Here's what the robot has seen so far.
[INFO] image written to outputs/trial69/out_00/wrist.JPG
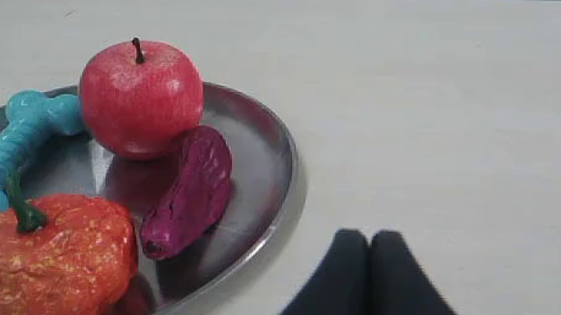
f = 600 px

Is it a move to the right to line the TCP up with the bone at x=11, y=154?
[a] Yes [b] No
b
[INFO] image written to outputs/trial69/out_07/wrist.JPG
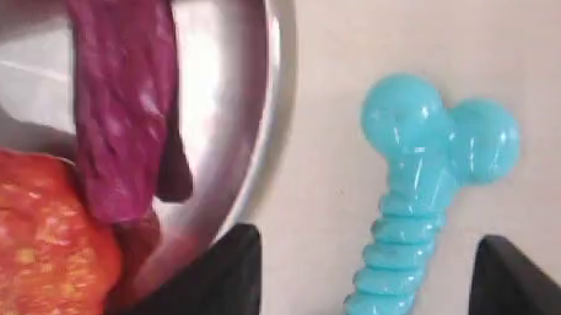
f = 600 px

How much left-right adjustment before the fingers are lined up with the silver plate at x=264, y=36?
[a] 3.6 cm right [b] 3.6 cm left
b
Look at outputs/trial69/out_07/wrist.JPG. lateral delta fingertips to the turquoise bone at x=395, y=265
1.5 cm right
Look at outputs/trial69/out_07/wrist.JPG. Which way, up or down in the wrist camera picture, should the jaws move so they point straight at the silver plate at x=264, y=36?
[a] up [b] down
a
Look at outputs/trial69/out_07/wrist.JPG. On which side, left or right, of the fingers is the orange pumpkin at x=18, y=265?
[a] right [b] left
b
